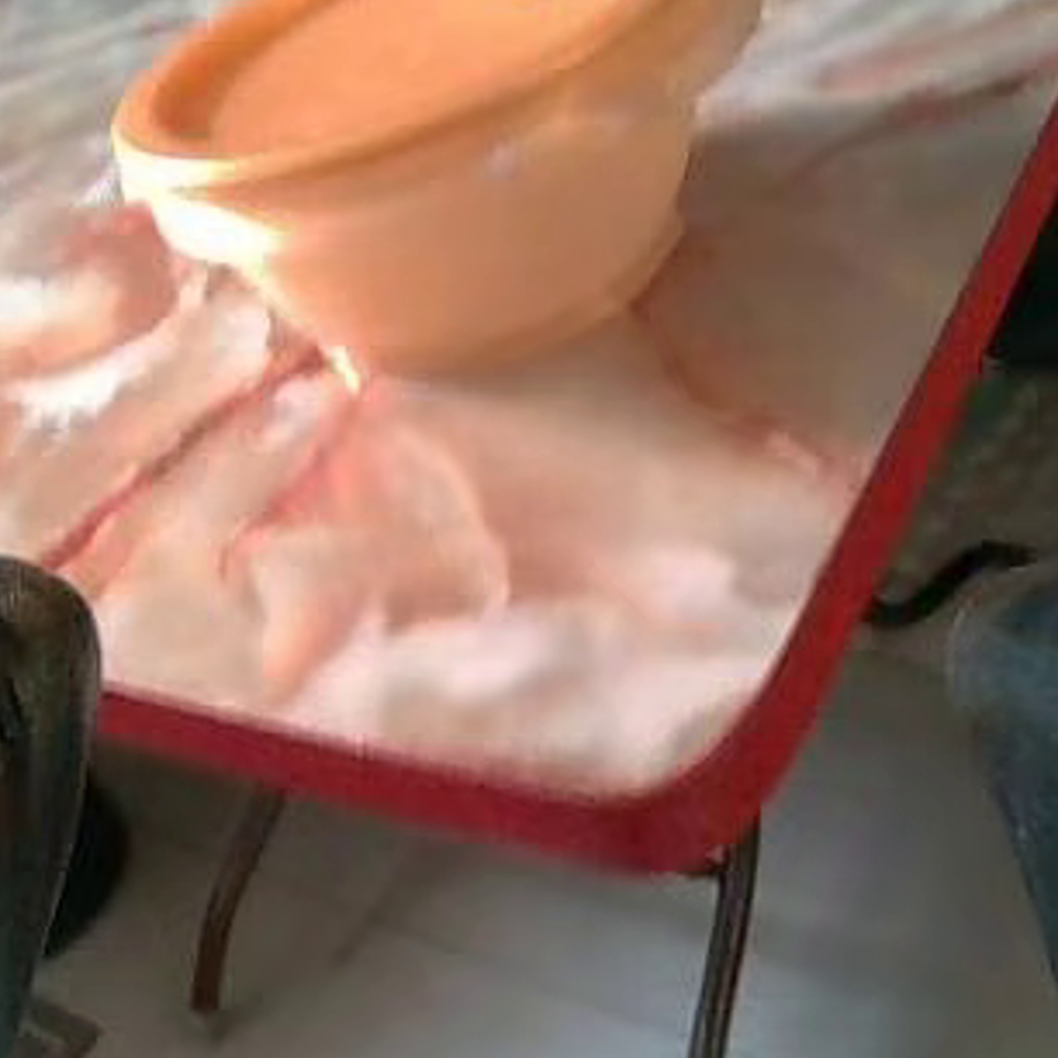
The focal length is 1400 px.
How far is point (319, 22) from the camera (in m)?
0.307
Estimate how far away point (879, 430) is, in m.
0.217
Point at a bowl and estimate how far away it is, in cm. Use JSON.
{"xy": [423, 136], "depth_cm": 22.1}
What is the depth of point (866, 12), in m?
0.331
